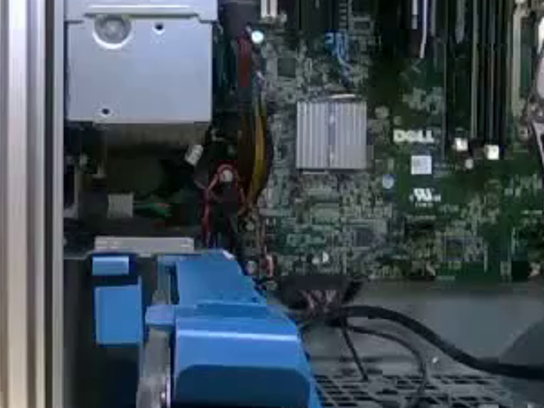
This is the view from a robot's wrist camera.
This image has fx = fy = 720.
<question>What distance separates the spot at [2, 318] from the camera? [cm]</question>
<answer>The spot at [2, 318] sits about 45.9cm away.</answer>
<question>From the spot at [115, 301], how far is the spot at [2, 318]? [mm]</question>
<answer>It's about 186mm.</answer>
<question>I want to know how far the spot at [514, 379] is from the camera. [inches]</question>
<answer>17.2in or so.</answer>
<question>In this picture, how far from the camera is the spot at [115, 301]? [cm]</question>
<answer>31.4cm or so.</answer>
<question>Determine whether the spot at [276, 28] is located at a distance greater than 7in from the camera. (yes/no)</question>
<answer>Yes.</answer>
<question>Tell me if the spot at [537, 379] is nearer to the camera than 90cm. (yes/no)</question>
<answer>Yes.</answer>
